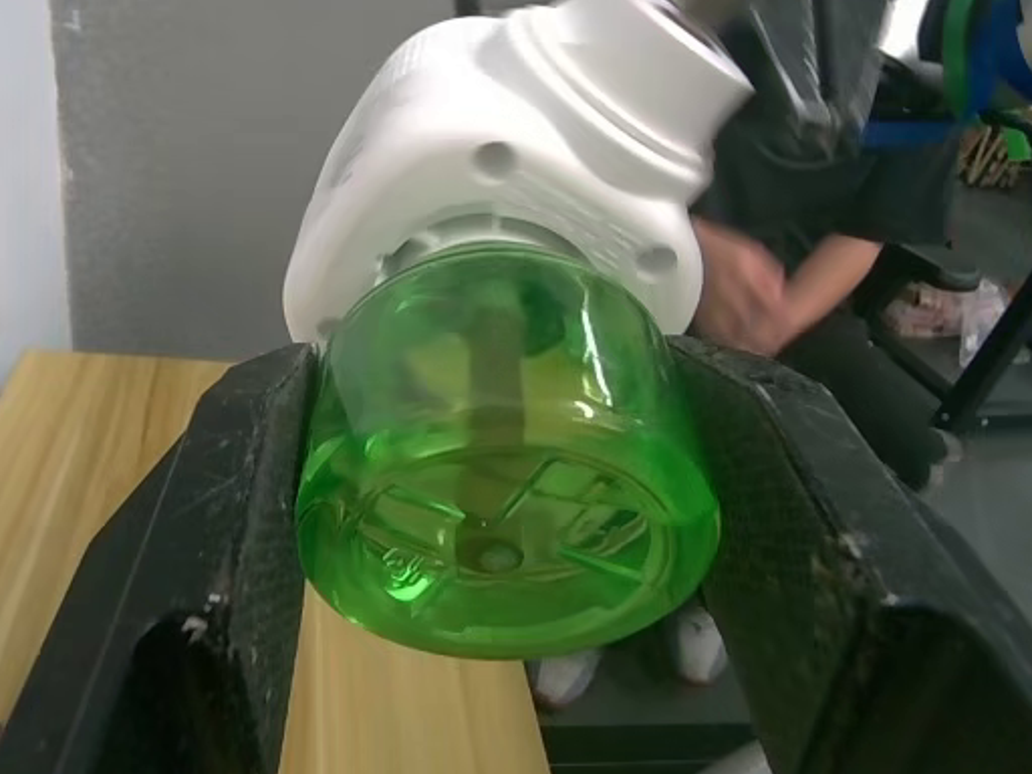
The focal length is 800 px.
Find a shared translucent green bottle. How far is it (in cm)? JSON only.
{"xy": [498, 444], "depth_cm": 7.5}
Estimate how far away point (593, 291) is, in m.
0.090
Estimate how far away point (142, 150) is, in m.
0.629
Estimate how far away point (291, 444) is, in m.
0.084
